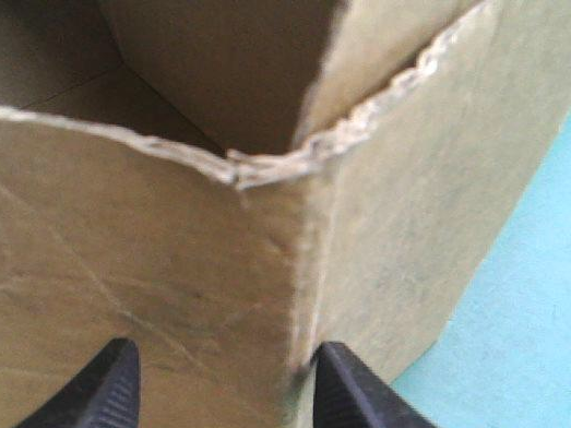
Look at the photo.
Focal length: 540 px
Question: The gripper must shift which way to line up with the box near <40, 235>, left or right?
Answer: left

